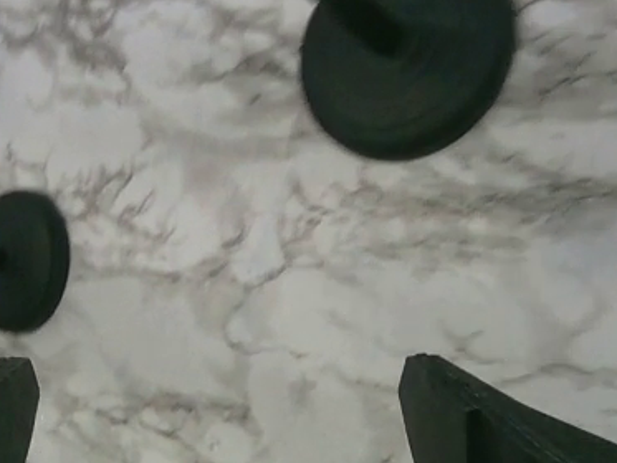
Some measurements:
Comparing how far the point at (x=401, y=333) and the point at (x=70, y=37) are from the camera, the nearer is the point at (x=401, y=333).
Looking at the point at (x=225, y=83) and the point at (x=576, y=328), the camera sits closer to the point at (x=576, y=328).
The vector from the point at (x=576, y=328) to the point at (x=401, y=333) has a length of 78 millimetres.
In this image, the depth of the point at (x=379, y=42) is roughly 311 millimetres.
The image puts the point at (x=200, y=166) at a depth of 398 millimetres.
